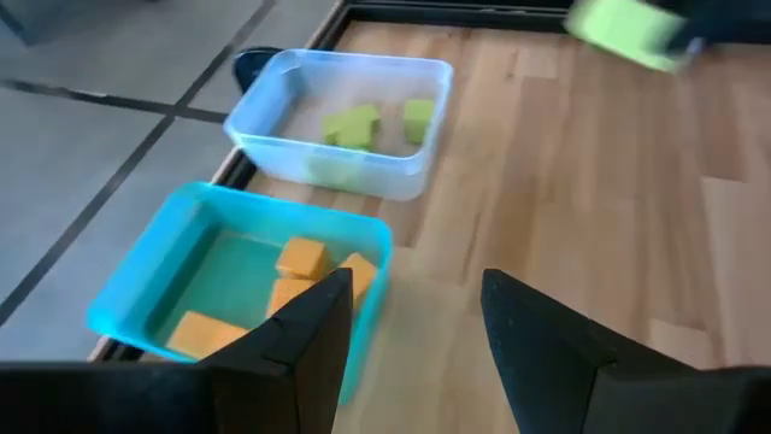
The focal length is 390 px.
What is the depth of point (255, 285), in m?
0.331
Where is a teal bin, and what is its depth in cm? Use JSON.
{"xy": [196, 267], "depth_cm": 34.3}
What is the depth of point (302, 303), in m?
0.081
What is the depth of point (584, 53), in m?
0.449
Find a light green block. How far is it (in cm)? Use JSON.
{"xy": [418, 107], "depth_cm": 39.1}
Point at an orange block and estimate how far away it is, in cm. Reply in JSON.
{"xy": [304, 259], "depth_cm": 30.2}
